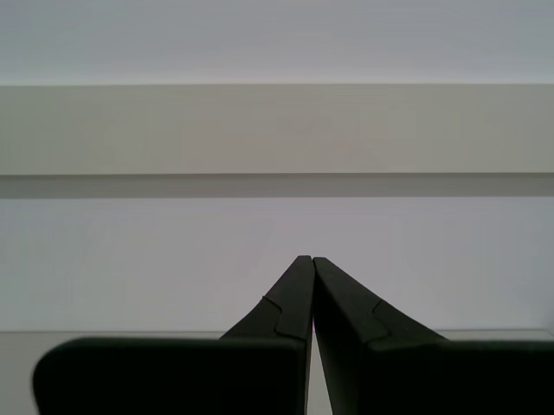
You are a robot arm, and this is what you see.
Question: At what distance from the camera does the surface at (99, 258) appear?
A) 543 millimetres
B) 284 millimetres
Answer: A

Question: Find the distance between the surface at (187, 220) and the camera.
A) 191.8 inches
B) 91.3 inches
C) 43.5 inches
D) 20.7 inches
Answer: D

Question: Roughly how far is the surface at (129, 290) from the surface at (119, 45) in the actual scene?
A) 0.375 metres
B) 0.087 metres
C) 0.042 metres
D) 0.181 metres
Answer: A

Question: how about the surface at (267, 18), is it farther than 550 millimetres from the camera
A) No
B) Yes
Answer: A

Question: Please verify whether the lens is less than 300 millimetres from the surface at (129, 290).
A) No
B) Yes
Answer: A

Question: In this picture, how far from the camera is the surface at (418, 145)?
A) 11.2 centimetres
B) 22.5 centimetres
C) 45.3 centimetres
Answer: C

